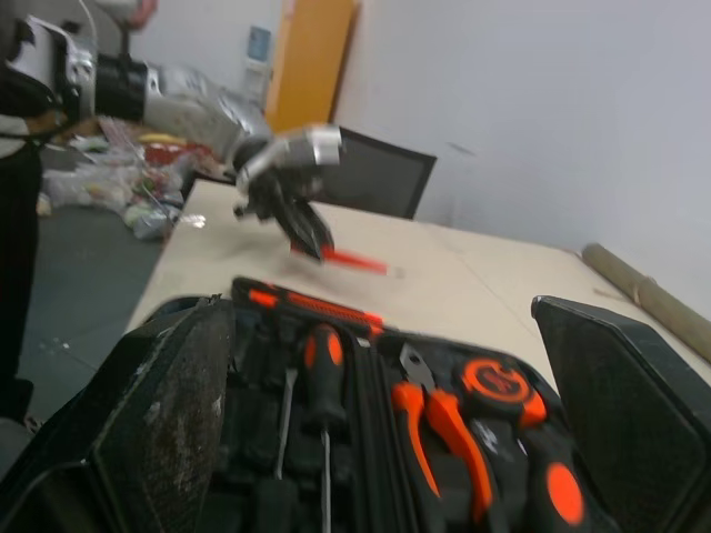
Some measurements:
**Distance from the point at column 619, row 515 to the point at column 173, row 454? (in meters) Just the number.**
0.070

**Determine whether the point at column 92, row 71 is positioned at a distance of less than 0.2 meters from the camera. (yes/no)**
No.

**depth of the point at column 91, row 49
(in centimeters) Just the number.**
35.0

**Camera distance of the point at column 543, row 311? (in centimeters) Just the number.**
9.9

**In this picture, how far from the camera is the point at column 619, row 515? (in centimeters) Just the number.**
6.8

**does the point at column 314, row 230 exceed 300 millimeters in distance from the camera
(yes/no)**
Yes.

